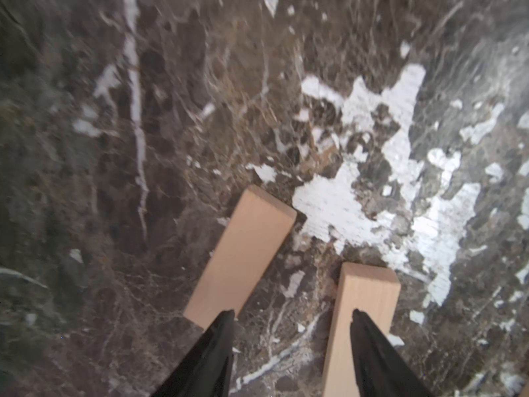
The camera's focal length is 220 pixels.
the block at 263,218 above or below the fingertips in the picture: Above
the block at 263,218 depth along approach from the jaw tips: 3.4cm
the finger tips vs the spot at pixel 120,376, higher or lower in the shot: Higher
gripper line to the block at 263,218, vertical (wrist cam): Up by 2.9cm
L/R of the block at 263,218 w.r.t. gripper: Left
